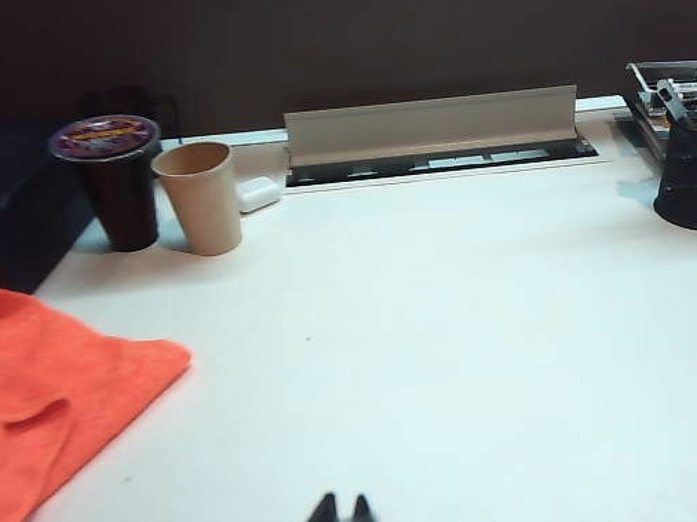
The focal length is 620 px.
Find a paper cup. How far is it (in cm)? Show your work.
Position in the image: (201, 196)
Endpoints: (183, 143), (233, 248)
Size in pixels = √((233 - 183)² + (248 - 143)²) = 116 px
Physical size ≈ 11.2 cm
Depth = focal length · physical size / size in pixels = 620 · 11.2 / 116 = 59.9 cm
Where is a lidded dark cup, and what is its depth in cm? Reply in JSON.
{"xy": [106, 182], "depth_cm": 57.3}
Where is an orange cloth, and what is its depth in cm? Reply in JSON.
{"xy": [33, 404], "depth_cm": 44.6}
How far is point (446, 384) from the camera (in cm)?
45.3
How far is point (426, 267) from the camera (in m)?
0.577
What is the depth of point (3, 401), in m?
0.451
